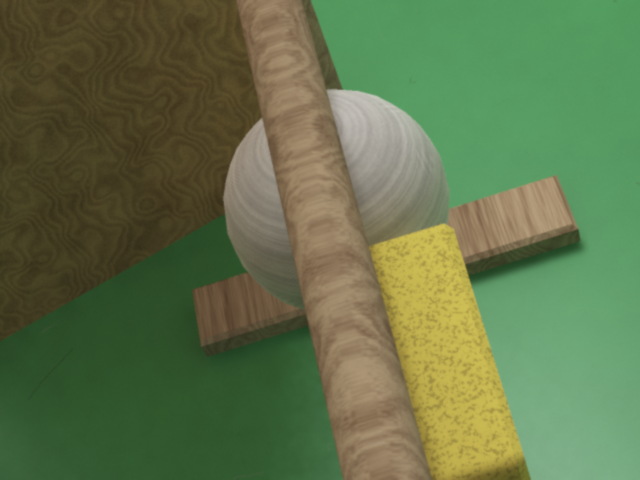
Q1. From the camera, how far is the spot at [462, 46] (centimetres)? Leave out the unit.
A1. 64.3

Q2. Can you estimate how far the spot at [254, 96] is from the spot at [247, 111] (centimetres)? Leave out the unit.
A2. 0.8

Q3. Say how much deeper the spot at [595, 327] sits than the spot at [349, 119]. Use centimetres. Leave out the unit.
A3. 15.0

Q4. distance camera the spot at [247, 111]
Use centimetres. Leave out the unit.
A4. 58.4

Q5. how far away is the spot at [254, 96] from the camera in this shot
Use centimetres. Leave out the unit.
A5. 58.0

